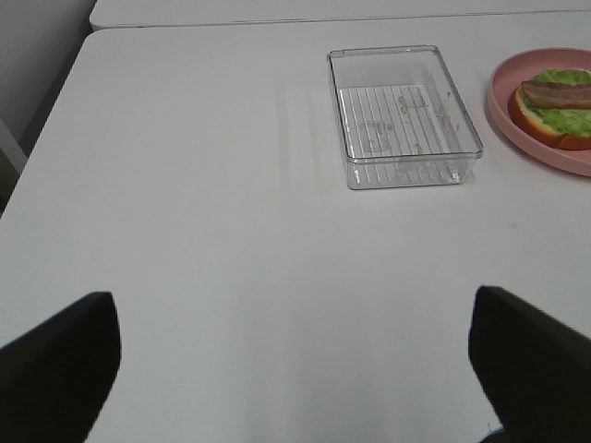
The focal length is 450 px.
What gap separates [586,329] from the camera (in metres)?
0.37

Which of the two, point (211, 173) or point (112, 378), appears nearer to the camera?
point (112, 378)

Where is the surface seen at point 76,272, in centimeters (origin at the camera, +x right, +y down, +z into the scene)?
(-19.5, 6.4, 41.1)

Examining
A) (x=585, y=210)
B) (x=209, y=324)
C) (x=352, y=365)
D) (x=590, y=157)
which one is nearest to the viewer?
(x=352, y=365)

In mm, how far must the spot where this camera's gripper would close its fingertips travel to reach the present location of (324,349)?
257

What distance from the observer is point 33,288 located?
0.40m

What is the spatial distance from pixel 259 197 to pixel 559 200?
301 millimetres

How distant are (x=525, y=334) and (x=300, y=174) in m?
0.40

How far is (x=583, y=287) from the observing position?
0.40m

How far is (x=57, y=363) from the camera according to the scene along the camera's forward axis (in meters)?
0.09

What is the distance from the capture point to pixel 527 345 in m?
0.10

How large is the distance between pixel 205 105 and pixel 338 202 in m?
0.22

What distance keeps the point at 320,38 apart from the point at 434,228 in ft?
1.17

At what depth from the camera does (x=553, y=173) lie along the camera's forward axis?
1.584 feet

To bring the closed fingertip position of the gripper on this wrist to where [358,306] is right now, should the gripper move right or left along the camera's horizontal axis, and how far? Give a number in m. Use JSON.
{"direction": "right", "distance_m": 0.055}

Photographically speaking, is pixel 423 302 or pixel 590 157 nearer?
pixel 423 302

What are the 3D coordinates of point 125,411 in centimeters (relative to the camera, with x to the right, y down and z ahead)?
(-12.2, 15.2, 33.4)

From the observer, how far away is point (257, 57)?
63.0 cm

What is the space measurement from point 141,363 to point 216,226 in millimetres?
140

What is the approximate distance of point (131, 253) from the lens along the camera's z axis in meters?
0.42

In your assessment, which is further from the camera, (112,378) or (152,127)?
(152,127)

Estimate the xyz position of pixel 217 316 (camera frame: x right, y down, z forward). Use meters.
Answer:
(-0.064, 0.096, 0.382)

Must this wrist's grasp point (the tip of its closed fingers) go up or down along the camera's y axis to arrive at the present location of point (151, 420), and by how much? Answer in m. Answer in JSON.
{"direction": "down", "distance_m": 0.125}

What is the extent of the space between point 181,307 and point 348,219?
6.94 inches

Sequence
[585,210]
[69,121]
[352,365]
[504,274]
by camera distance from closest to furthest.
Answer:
1. [352,365]
2. [504,274]
3. [585,210]
4. [69,121]

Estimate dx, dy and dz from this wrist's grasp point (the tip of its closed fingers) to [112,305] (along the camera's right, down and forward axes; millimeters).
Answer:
(-47, -5, -3)

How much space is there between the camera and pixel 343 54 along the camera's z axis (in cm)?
55.2
